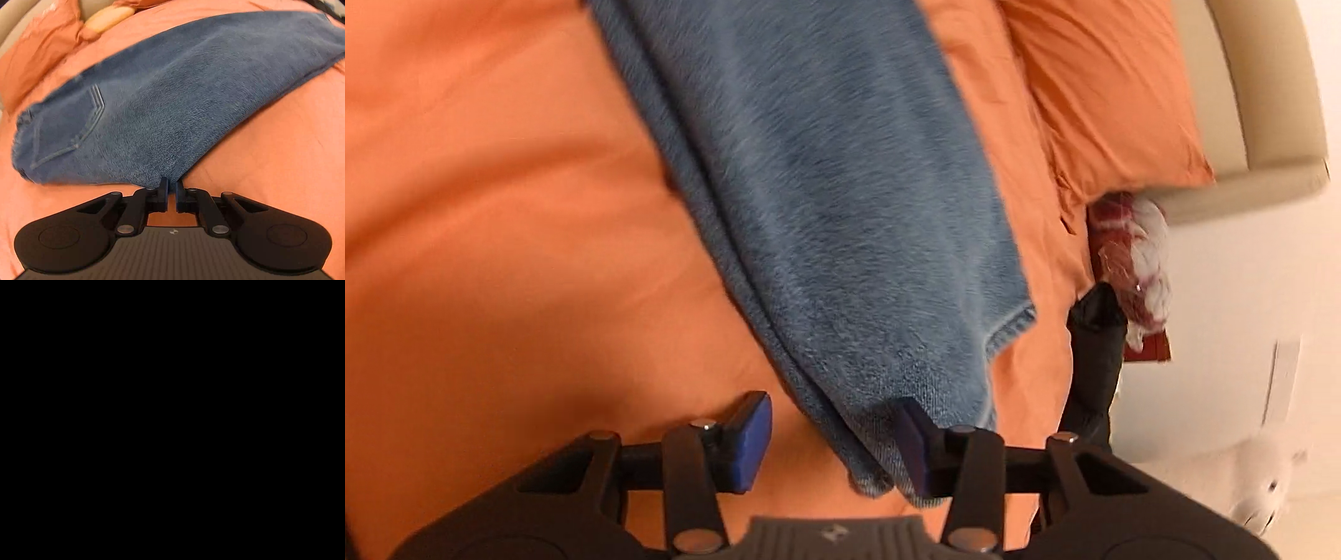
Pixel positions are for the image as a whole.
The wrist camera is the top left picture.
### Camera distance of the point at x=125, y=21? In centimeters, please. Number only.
47.3

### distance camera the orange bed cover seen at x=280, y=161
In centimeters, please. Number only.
14.2

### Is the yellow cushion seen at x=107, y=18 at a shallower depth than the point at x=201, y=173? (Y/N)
N

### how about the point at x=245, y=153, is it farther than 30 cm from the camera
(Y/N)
N

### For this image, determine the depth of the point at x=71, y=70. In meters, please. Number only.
0.406

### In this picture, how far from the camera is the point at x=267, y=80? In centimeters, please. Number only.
16.0

